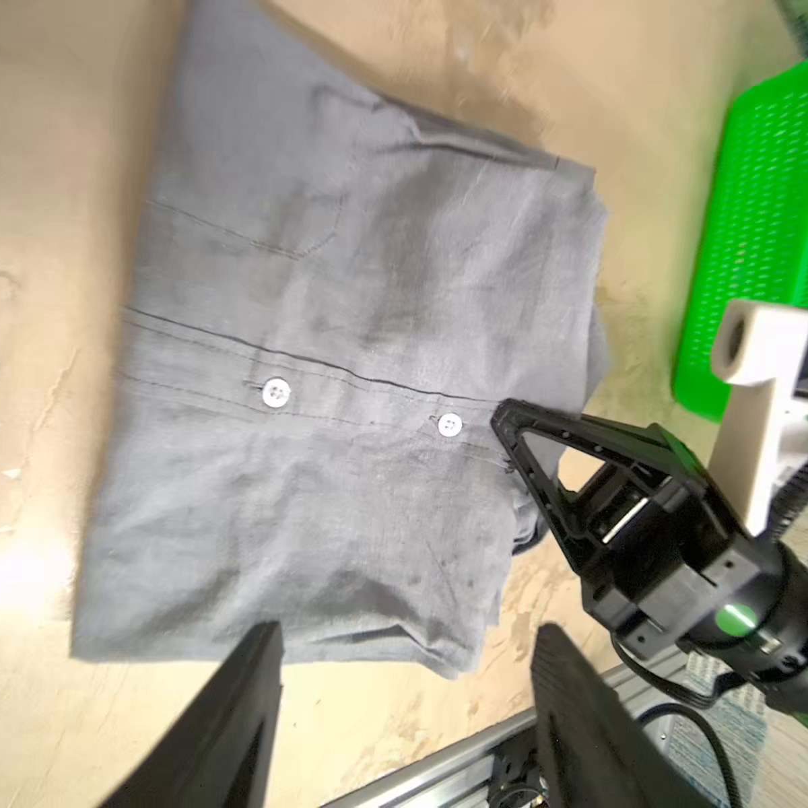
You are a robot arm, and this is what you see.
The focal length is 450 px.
- Estimate how far the white button @ (277,391) sits to the left or right of the gripper tips. No need to be exact. Answer in a sentence.
- Relative to the jaws, the side-to-side position of the white button @ (277,391) is 0.05 meters to the left.
- if the hand moves 0.05 meters straight ahead, does it still fall short of the white button @ (277,391)
Write 1 for yes and 0 for no.
- 1
- Tell me how far the end effector's fingertips are from the gray cloth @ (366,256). No need to be exact. Reply in plain English.
- Straight-line range from the fingertips to the gray cloth: 0.15 meters.
